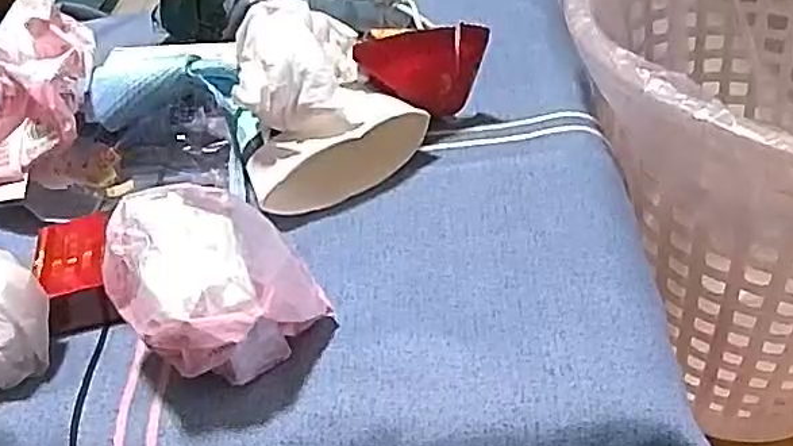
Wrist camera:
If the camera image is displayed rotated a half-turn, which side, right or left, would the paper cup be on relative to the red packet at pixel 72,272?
left

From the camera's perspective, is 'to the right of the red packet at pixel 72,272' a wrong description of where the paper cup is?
no

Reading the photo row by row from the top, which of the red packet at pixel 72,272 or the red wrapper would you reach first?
the red wrapper

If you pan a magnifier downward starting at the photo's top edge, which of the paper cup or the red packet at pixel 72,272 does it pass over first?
the paper cup

